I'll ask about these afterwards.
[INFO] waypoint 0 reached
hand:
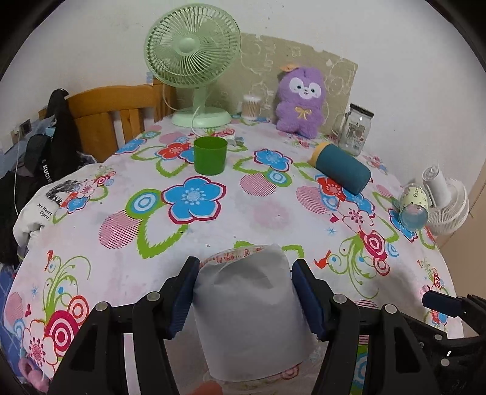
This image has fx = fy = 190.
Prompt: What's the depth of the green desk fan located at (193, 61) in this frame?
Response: 11.0 in.

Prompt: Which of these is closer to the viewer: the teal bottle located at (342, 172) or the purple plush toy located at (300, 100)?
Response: The teal bottle.

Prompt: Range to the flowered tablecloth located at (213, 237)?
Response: 7.6 in.

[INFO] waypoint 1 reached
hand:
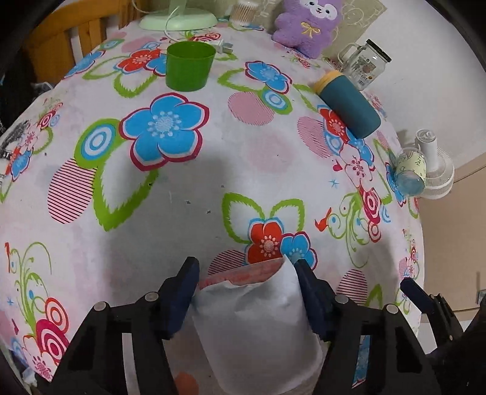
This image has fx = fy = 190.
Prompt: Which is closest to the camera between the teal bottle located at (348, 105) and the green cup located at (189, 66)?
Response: The green cup.

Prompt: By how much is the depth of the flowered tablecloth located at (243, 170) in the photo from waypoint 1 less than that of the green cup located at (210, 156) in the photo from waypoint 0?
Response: 3.8 in.

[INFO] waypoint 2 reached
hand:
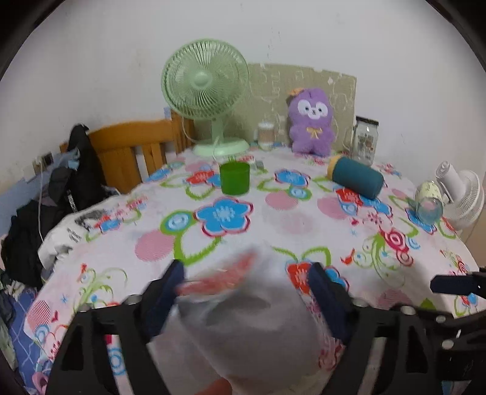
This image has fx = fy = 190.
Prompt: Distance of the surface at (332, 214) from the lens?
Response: 10.1 in.

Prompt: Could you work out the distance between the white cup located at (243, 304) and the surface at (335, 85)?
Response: 25.6 in.

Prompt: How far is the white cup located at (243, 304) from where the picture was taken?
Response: 5.9 in.

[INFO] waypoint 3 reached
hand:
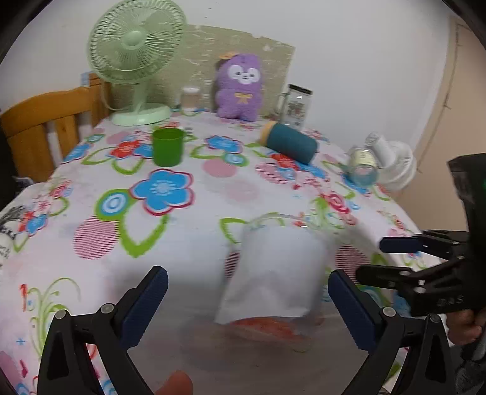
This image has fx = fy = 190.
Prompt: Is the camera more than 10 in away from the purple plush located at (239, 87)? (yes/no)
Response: Yes.

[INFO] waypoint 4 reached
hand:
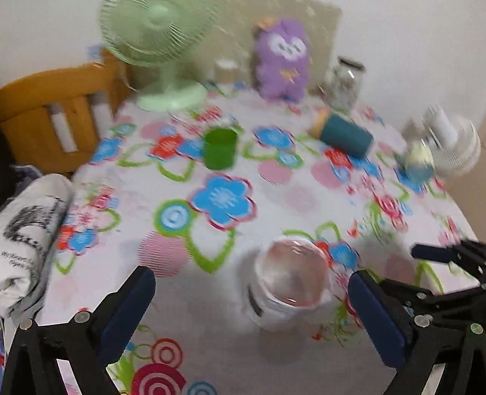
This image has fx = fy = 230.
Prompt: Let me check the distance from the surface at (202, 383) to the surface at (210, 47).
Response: 25.9 in.

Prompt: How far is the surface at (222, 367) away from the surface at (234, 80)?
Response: 23.5 in.

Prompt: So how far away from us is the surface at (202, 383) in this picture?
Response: 5.9 in.

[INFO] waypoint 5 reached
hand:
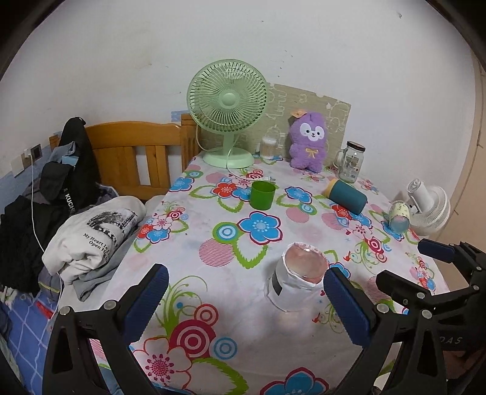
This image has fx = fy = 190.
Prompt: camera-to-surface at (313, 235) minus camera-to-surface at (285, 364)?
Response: 7.4 in.

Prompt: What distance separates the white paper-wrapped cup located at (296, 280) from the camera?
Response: 7.2 in.

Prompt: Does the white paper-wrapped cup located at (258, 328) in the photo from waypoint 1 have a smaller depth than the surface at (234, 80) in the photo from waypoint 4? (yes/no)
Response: Yes.

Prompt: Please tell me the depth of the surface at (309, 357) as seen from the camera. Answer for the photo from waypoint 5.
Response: 6.3 in.

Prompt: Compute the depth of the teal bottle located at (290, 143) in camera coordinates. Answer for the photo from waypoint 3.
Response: 13.8 in.

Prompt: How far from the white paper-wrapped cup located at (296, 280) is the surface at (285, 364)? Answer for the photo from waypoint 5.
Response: 4.1 in.

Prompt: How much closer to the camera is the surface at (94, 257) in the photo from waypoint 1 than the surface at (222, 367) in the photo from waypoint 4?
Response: 2.4 in.

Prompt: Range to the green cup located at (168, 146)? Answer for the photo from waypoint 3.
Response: 9.9 in.

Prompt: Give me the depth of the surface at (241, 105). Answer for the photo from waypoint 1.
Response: 7.1 in.

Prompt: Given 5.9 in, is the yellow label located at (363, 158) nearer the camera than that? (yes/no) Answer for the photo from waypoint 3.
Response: No.

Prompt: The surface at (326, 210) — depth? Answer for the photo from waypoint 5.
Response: 16.6 in.

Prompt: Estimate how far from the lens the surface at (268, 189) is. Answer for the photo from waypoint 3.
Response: 10.7 in.

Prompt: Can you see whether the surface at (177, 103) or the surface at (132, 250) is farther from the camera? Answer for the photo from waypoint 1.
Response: The surface at (177, 103).

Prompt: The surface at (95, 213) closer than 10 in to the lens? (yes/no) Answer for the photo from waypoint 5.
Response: No.

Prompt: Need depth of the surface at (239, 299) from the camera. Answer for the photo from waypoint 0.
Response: 3.3 in.

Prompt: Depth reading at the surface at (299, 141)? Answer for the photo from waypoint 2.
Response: 19.3 in.

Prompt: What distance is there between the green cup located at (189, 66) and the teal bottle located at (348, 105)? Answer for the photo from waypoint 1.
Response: 8.4 in.

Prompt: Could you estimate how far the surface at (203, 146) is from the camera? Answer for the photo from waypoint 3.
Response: 13.5 in.

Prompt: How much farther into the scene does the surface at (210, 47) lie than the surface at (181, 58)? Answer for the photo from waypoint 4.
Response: 5.4 in.

